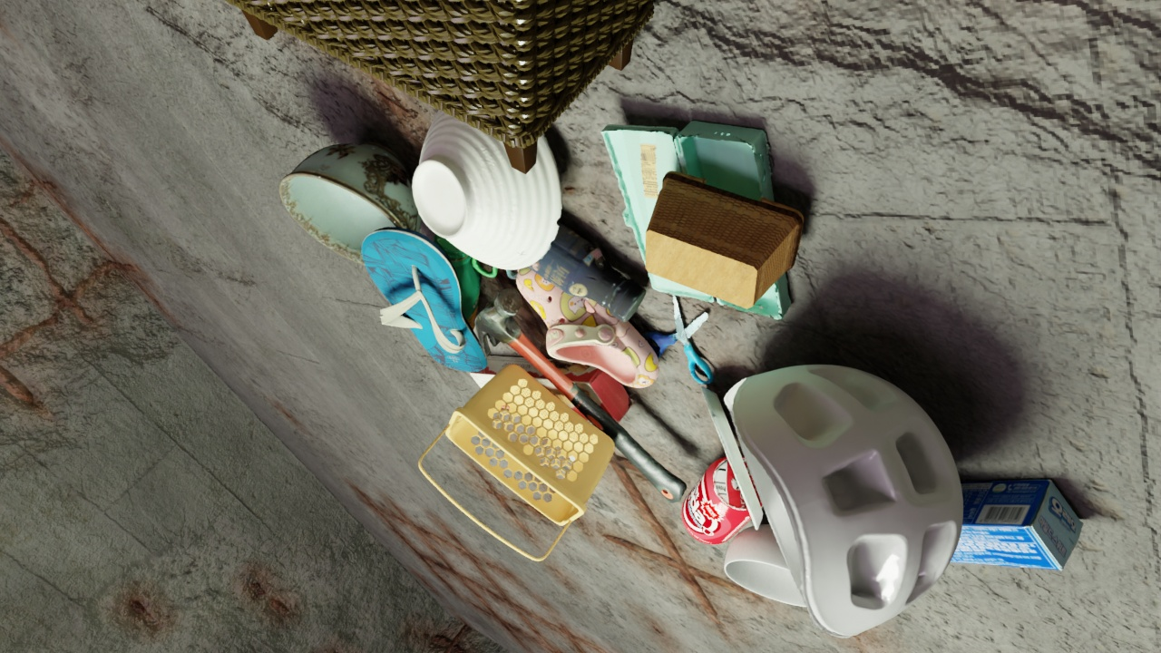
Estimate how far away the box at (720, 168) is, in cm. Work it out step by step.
Edges: (698, 121), (698, 300)
Real size across the line of sight ≈ 14.8 cm
Size in the image = 300 - 121 = 179 px
Focal length ≈ 830 px
Distance = focal length × real size / size in the image = 830 × 14.8 / 179 = 68.6 cm
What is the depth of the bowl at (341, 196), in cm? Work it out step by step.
Edges: (295, 220), (400, 161)
Real size across the line of sight ≈ 13.5 cm
Size in the image = √((400 - 295)² + (220 - 161)²) = 120 px
Distance = focal length × real size / size in the image = 830 × 13.5 / 120 = 93.4 cm
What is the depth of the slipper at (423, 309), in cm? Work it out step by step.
Edges: (394, 228), (444, 366)
Real size across the line of sight ≈ 17.2 cm
Size in the image = √((444 - 394)² + (366 - 228)²) = 147 px
Distance = focal length × real size / size in the image = 830 × 17.2 / 147 = 97.1 cm
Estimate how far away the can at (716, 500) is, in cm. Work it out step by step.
Edges: (708, 465), (737, 534)
Real size across the line of sight ≈ 8.8 cm
Size in the image = √((737 - 708)² + (534 - 465)²) = 75 px
Distance = focal length × real size / size in the image = 830 × 8.8 / 75 = 97.4 cm
